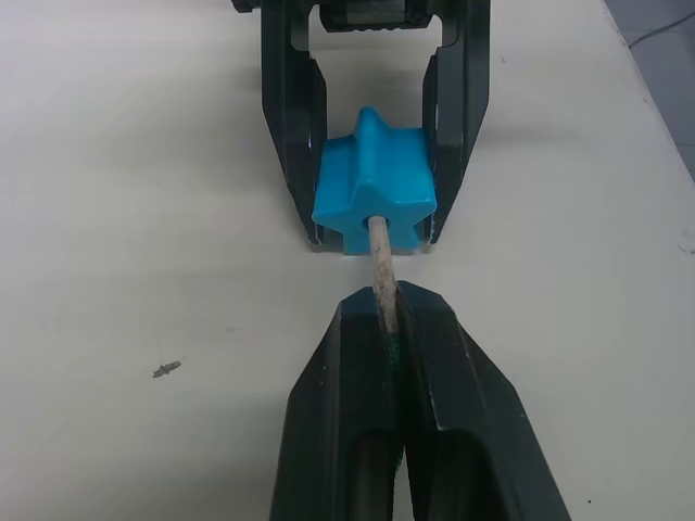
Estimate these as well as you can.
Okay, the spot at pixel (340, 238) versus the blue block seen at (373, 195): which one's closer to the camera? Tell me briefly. Should be the blue block seen at (373, 195).
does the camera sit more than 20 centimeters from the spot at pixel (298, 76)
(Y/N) N.
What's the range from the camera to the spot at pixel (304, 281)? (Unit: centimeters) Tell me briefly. Around 13.0 centimeters.
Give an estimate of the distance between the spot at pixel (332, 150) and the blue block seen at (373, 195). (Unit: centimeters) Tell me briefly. It comes to 2.5 centimeters.
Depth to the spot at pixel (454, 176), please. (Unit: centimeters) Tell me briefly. 11.9 centimeters or so.
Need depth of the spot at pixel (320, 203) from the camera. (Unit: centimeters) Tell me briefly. I'd say 11.8 centimeters.
